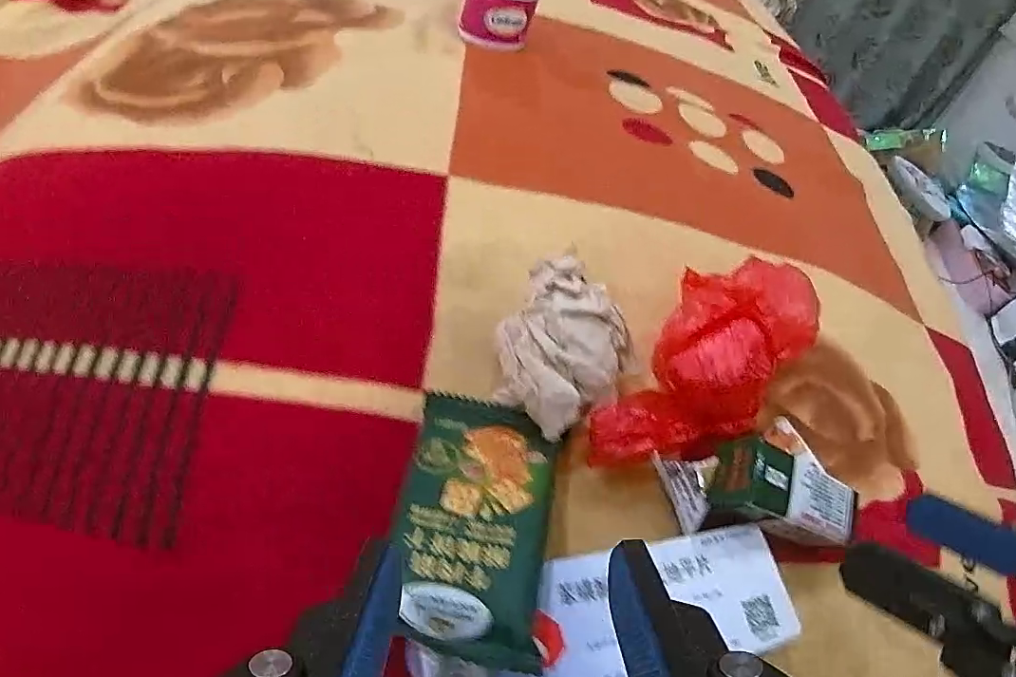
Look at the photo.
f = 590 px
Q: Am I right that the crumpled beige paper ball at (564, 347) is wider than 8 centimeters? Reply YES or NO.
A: NO
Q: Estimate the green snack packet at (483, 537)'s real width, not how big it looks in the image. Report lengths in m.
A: ~0.043 meters
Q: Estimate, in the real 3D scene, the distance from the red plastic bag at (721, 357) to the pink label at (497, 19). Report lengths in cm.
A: ~28.8 centimeters
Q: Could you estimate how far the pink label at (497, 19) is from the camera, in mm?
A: ~327 millimeters
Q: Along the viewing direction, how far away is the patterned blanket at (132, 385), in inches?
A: ~6.9 inches
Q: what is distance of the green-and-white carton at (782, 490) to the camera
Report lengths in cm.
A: ~18.3 centimeters
